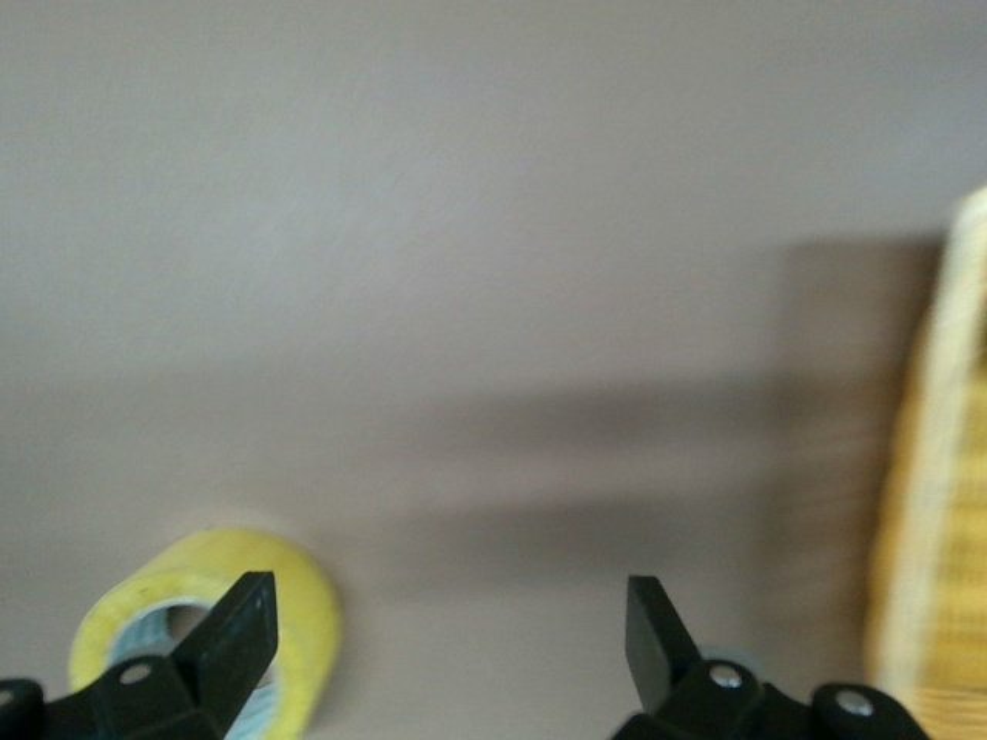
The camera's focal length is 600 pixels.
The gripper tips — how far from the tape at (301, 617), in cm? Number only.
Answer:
14.8
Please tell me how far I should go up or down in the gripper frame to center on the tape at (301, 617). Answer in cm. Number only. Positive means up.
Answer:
-6.7
